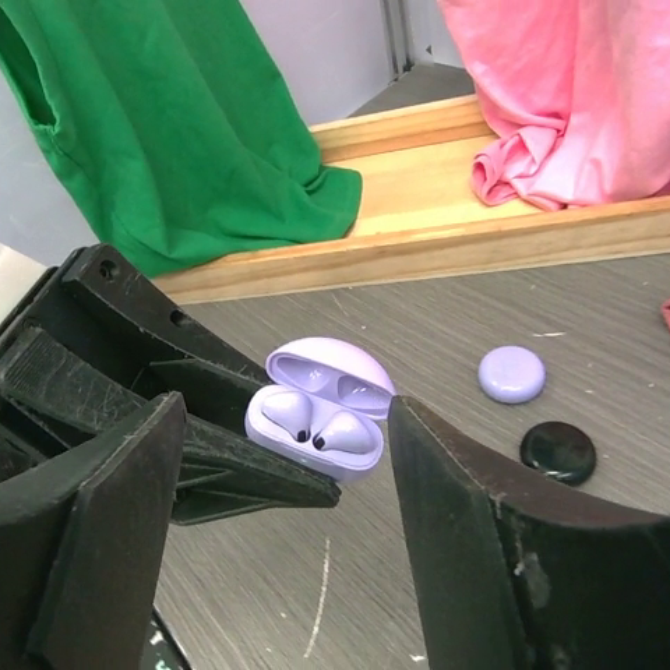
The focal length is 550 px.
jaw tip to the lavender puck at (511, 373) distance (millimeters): 318
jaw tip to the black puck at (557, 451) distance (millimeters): 294
